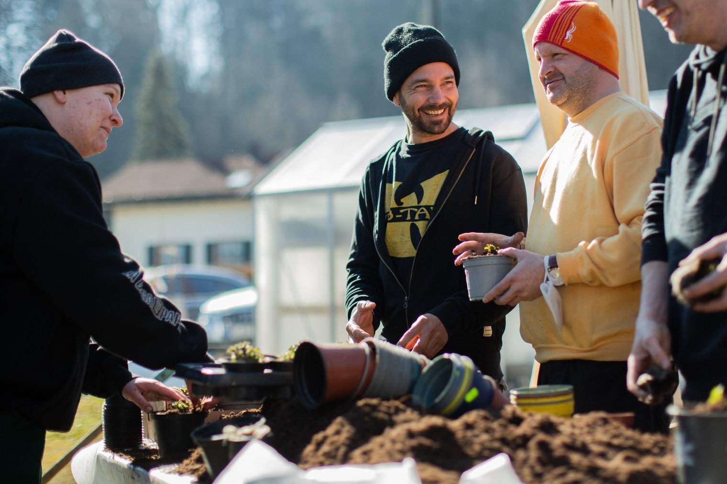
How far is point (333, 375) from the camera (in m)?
2.268
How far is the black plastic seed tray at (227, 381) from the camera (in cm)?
240.2
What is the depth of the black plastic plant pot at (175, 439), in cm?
270.9
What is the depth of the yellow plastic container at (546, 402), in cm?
217.2
